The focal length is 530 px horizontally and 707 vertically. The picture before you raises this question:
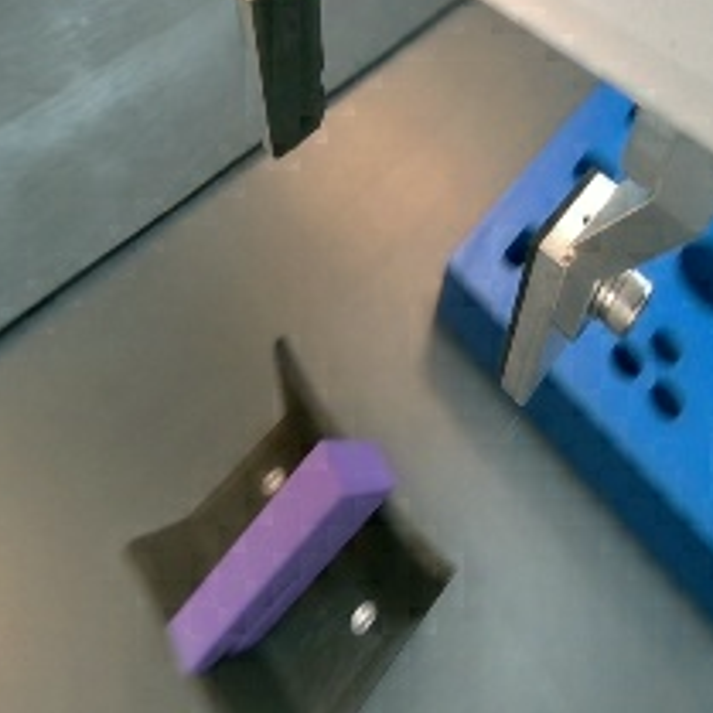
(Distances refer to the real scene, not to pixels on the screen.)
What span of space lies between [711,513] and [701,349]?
76mm

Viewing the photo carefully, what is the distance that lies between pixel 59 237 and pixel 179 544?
0.586 ft

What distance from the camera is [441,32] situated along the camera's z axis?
47.5cm

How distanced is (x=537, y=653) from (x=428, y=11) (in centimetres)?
40.3

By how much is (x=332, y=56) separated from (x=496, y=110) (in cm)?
14.2

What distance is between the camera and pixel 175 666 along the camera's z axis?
28.3cm

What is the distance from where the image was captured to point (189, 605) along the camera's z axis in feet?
0.783

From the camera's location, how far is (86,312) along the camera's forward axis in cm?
35.7

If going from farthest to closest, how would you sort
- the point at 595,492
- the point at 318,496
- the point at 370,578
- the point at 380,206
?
the point at 380,206 → the point at 595,492 → the point at 370,578 → the point at 318,496

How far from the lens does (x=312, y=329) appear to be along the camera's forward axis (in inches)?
14.16

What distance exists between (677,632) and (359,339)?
8.97 inches

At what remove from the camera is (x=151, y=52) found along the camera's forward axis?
1.200 ft

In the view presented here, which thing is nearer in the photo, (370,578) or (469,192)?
(370,578)

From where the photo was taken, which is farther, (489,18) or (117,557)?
(489,18)

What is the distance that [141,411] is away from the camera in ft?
1.094

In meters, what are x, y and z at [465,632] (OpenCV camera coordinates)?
(0.060, 0.114, 0.294)

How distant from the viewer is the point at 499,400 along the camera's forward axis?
34.6cm

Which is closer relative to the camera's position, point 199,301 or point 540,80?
point 199,301

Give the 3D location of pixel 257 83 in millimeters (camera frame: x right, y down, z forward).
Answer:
(-28, -58, 148)

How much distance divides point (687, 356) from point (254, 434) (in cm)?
26.1

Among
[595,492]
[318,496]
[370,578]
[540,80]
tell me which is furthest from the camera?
[540,80]

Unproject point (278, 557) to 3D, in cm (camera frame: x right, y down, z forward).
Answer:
(-3.2, 6.1, 22.0)

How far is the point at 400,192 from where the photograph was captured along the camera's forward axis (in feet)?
1.331
